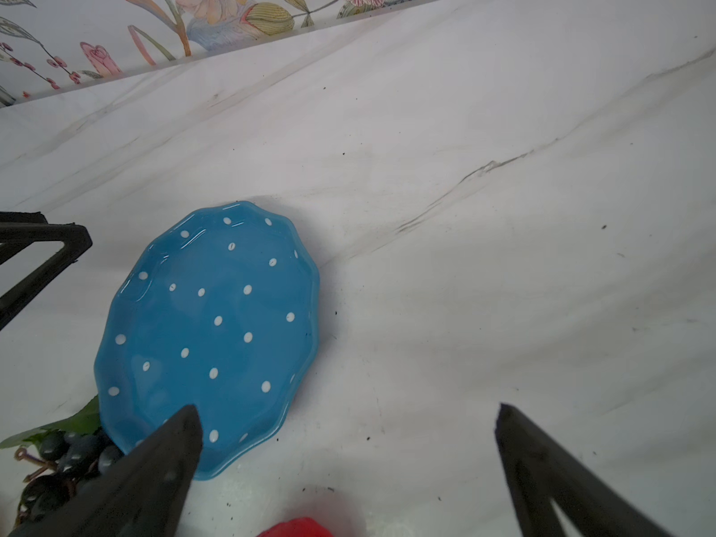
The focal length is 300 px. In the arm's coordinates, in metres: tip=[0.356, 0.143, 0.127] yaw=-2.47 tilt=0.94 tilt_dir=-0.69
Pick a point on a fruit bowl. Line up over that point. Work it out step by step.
Fruit bowl: at (210, 340)
Going straight down, the gripper lands at: (396, 421)
Error right in the picture ≈ -0.145 m
Error up in the picture ≈ 0.052 m
Picture right, in the arm's axes = (cos(yaw), sin(yaw)) = (cos(-2.47), sin(-2.47)) = (-0.783, -0.622)
Picture up, in the arm's axes = (-sin(yaw), cos(yaw)) = (0.622, -0.783)
Move = error right × picture right + error up × picture up = -0.145 × (-0.783, -0.622) + 0.052 × (0.622, -0.783) = (0.146, 0.049) m
New position = tip + move = (0.356, 0.143) + (0.146, 0.049) = (0.502, 0.192) m
Distance to move = √(0.146² + 0.049²) = 0.154 m
Lined up to begin with (within 0.02 m)? 0.154 ≥ 0.02, so no
